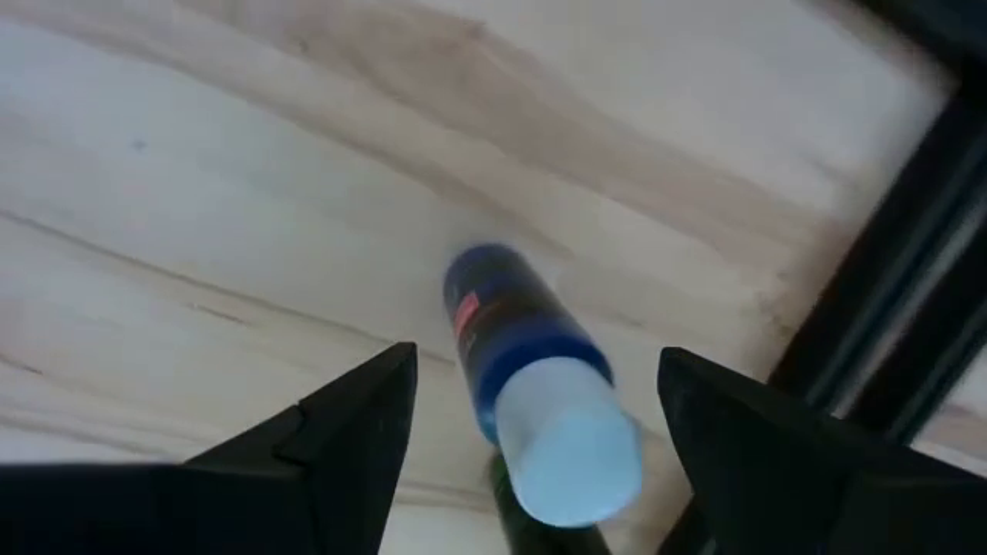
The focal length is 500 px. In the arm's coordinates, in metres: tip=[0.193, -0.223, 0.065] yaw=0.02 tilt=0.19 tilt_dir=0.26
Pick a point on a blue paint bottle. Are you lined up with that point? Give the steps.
Blue paint bottle: at (532, 378)
Spot straight below the gripper: (544, 366)
Error right in the image ≈ -0.004 m
Error up in the image ≈ 0.000 m
Image right, in the arm's axes = (cos(yaw), sin(yaw)) = (cos(0.02), sin(0.02)) = (1.000, 0.020)
Image up, in the arm's axes = (-sin(yaw), cos(yaw)) = (-0.020, 1.000)
Move = error right × image right + error up × image up = -0.004 × (1.000, 0.020) + 0.000 × (-0.020, 1.000) = (-0.004, 0.000) m
Target = tip + move = (0.193, -0.223) + (-0.004, 0.000) = (0.189, -0.223) m
Distance to move = √((-0.004)² + 0.000²) = 0.004 m
Lined up (within 0.02 m)? 0.004 < 0.02, so yes
